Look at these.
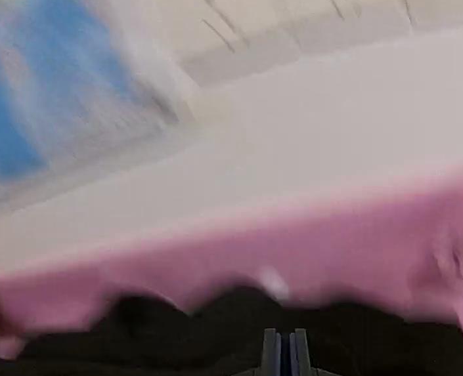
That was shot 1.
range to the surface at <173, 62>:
0.32 meters
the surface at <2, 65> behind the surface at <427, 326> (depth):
0.15 meters
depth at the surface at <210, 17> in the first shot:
0.30 meters
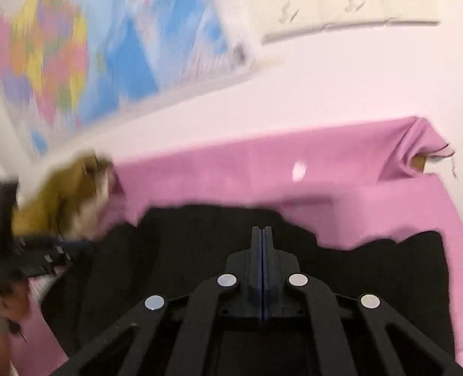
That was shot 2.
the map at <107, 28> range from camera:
0.29 meters
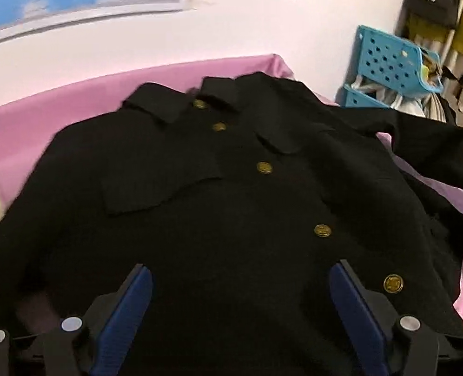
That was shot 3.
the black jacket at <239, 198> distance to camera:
0.24 meters
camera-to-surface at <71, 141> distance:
0.27 meters
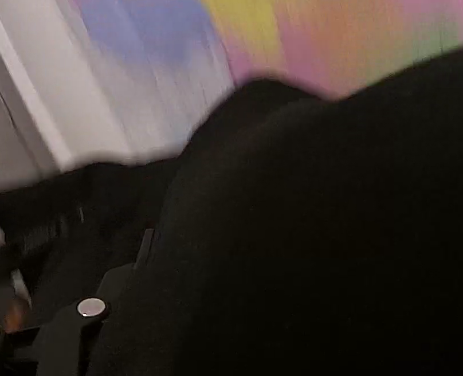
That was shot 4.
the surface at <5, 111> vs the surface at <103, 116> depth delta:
0.46 meters
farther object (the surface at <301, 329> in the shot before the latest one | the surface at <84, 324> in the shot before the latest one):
the surface at <301, 329> in the shot before the latest one
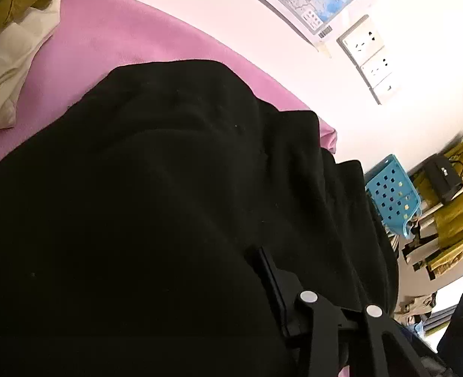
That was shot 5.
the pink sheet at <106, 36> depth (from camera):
0.21 meters
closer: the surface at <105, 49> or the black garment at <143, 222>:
the black garment at <143, 222>
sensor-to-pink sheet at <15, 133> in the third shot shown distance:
0.30 meters
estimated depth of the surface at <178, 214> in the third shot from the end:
0.23 meters
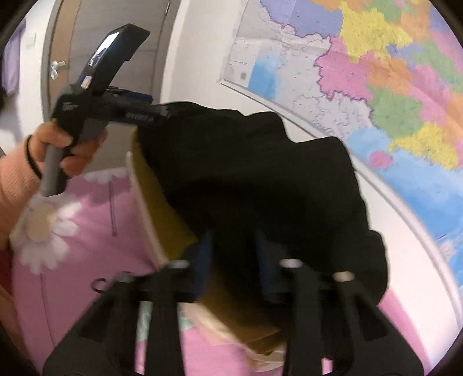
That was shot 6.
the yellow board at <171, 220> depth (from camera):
0.16 meters
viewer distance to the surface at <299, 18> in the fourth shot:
0.20 meters
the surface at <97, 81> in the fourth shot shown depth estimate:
0.56 meters
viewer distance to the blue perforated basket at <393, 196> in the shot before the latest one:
0.69 meters
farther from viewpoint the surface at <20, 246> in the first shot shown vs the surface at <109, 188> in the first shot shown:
the surface at <20, 246> in the first shot shown
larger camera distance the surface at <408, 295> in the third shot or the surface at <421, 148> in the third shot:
the surface at <421, 148> in the third shot
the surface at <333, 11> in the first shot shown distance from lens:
0.28 meters
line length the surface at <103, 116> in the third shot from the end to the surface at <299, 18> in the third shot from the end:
0.54 meters
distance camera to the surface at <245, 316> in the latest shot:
0.11 meters
